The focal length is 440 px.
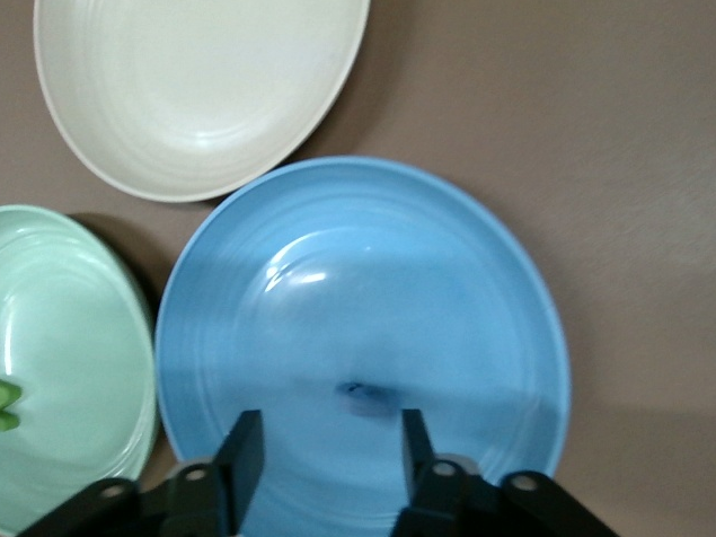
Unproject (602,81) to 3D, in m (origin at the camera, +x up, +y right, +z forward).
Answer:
(0.081, 0.107, 0.188)

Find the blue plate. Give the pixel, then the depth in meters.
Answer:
(358, 281), 0.219 meters

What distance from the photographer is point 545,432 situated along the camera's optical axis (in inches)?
7.03

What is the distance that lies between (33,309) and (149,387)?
0.120 metres

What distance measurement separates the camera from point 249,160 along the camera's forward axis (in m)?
0.227

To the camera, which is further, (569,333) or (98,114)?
(98,114)

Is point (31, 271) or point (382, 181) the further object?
point (31, 271)

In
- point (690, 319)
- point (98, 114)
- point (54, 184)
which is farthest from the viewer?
point (54, 184)

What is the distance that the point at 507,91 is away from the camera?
200 mm

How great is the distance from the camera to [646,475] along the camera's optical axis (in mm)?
186

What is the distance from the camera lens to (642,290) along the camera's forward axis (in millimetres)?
185

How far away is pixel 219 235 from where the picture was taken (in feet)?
0.733

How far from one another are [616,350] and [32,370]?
34.8cm

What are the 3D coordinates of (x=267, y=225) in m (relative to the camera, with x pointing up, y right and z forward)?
(0.022, -0.046, 0.224)

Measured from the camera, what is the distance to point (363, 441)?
220 mm

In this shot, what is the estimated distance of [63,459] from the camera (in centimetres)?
28.2

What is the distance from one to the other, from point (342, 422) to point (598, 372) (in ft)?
0.404

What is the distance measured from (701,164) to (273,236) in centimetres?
19.4
